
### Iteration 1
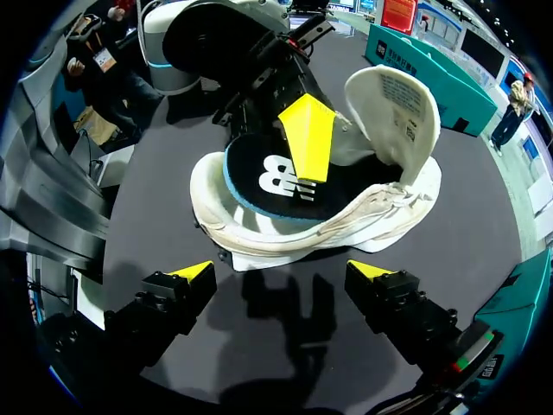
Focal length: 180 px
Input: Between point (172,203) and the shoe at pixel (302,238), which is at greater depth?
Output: point (172,203)
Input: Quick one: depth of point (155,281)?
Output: 2.5 in

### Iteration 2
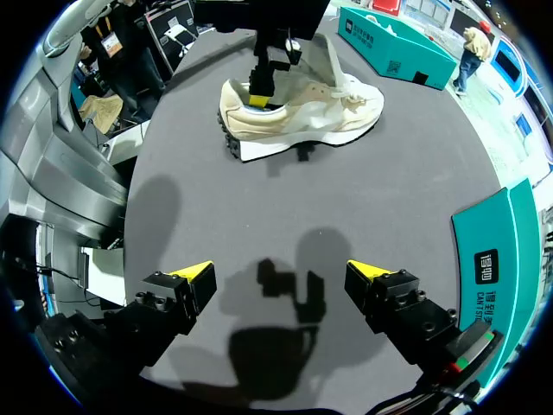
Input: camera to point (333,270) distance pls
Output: 8.7 in
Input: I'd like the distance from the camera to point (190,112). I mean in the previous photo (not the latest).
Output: 12.6 in
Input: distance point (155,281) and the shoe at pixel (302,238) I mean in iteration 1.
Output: 3.5 in
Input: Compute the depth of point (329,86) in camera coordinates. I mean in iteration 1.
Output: 13.1 in
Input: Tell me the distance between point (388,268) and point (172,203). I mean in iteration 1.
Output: 11.6 in
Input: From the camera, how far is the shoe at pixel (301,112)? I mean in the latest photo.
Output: 8.6 in
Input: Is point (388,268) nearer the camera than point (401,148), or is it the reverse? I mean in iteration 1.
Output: point (401,148)
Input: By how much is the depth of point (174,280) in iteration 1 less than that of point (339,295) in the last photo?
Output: 5.6 in
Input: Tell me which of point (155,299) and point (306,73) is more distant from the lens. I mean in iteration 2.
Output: point (306,73)
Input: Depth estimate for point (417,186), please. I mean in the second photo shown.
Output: 9.9 in
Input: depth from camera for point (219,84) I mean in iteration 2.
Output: 14.7 in
